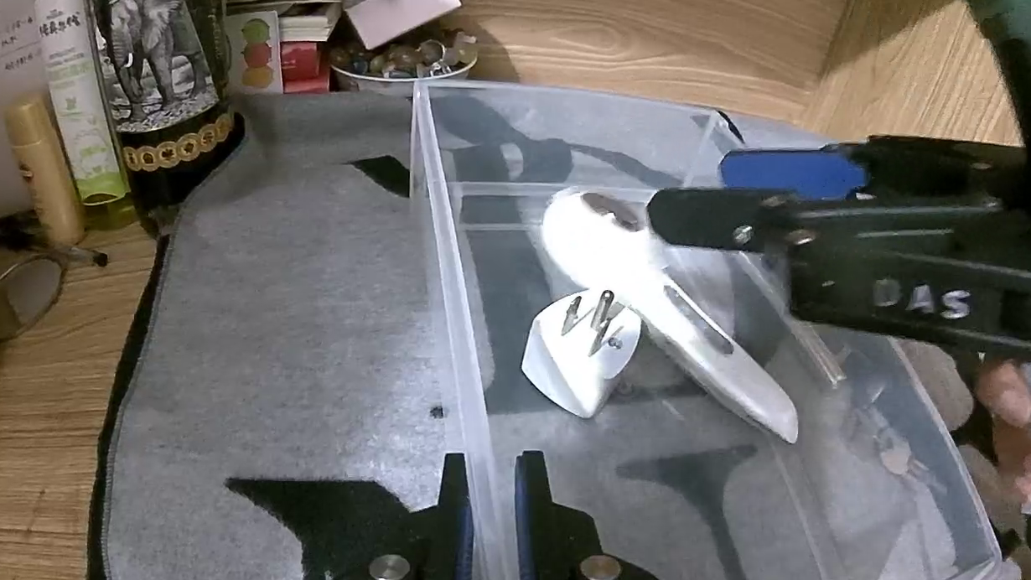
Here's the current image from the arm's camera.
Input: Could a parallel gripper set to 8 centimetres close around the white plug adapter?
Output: Yep.
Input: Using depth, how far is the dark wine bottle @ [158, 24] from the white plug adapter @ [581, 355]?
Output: 23.1 centimetres.
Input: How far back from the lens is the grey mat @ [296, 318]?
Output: 21.1 centimetres.
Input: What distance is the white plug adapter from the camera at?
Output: 18.0 centimetres.
